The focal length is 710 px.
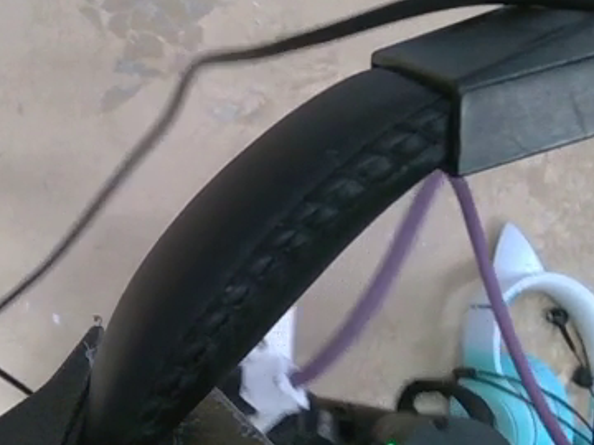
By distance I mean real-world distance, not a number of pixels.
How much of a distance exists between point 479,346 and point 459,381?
3.0 cm

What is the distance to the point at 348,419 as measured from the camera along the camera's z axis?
14.11 inches

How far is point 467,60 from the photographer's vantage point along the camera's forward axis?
82mm

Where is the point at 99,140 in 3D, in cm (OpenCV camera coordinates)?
(-13.1, -5.4, 45.6)

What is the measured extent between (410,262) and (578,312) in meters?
0.168

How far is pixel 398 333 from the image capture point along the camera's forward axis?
0.564 metres

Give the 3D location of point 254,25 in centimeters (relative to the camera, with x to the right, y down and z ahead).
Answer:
(-3.2, -14.2, 51.2)

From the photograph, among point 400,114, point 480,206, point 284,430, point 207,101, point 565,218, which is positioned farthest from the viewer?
point 565,218

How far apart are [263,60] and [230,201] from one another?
1.465 feet

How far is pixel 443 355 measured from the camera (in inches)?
22.95

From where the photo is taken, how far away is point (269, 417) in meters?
0.291

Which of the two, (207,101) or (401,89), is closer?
(401,89)

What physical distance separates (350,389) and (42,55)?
0.326 metres

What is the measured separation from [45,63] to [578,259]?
471mm

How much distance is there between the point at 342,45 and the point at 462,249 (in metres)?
0.189

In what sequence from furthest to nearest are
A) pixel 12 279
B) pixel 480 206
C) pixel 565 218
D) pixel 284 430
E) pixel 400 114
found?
pixel 565 218, pixel 480 206, pixel 12 279, pixel 284 430, pixel 400 114

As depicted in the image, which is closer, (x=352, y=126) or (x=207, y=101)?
(x=352, y=126)

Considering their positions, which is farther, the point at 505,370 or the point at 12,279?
the point at 505,370

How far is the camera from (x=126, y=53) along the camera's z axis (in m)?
0.467

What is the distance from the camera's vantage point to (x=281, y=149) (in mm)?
84

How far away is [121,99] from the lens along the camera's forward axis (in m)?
0.464

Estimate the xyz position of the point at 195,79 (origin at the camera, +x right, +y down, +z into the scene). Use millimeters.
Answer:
(-72, -99, 490)

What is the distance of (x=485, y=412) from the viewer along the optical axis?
533 mm
